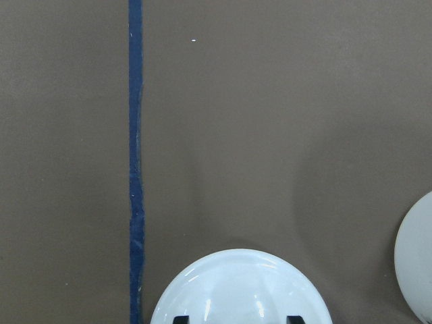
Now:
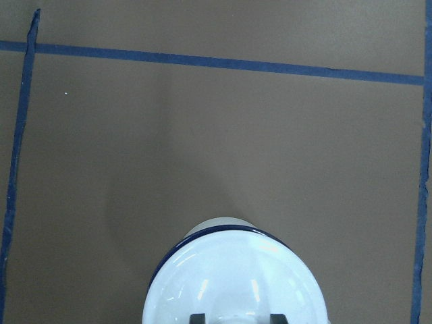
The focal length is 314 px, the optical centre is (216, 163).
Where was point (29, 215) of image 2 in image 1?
[166, 218]
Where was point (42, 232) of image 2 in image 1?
[190, 240]
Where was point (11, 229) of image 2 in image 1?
[141, 243]
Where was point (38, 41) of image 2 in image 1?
out of view
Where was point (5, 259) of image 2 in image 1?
[139, 290]
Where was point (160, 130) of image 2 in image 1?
[336, 72]
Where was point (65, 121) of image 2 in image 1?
[200, 77]
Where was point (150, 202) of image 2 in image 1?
[341, 174]
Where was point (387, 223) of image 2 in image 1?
out of view
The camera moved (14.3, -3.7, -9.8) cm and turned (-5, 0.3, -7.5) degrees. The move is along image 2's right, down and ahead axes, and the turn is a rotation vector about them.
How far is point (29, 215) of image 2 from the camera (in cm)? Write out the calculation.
In image 1: (166, 218)
Lens distortion: small
Corrected for the turn = (166, 218) rotated by (5, -0.3, 7.5) degrees = (160, 183)
Shift in x = 160 - 29 = 131 px
Pixels from centre = 160 - 216 = -56 px
Depth = (focal length * move right - pixels from centre * move ahead) / shift = (314 * 14.3 - (-56) * (-9.8)) / 131 = (4490.2 - 548.8) / 131 = 3941.4 / 131 = 30.1 cm
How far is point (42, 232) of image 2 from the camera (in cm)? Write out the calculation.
In image 1: (190, 240)
Lens distortion: small
Corrected for the turn = (190, 240) rotated by (5, -0.3, 7.5) degrees = (181, 208)
Shift in x = 181 - 42 = 139 px
Pixels from centre = 181 - 216 = -35 px
Depth = (focal length * move right - pixels from centre * move ahead) / shift = (314 * 14.3 - (-35) * (-9.8)) / 139 = (4490.2 - 343) / 139 = 4147.2 / 139 = 29.8 cm
